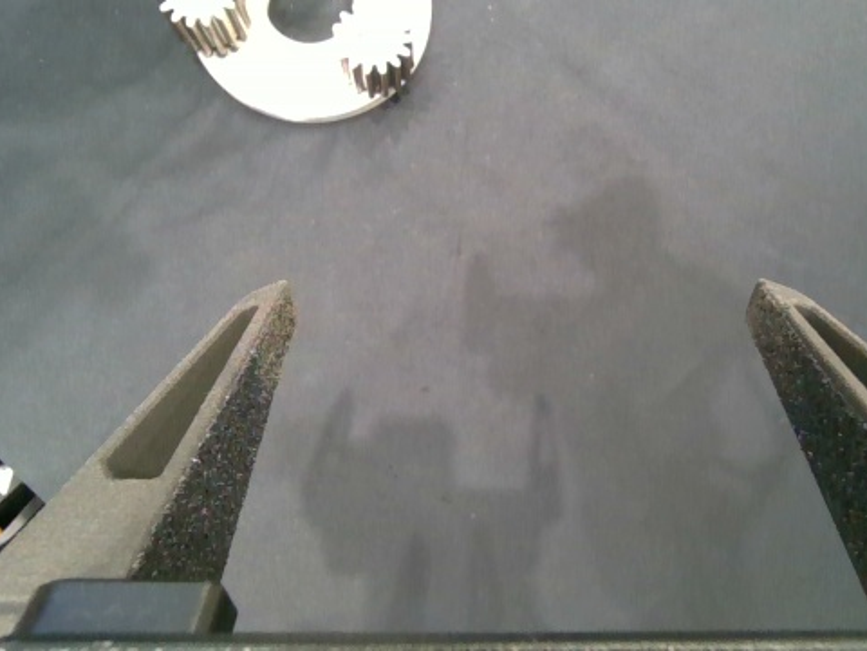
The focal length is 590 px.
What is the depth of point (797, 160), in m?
0.352
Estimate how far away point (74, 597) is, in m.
0.062
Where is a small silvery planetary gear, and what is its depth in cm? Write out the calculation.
Position in the image: (372, 35)
Edges: (341, 56), (411, 37)
Span in pixels = √((411 - 341)² + (56 - 37)²) = 73 px
True span ≈ 3.9 cm
Distance = focal length × true span / span in pixels = 590 × 3.9 / 73 = 31.5 cm
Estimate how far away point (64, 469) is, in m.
0.297
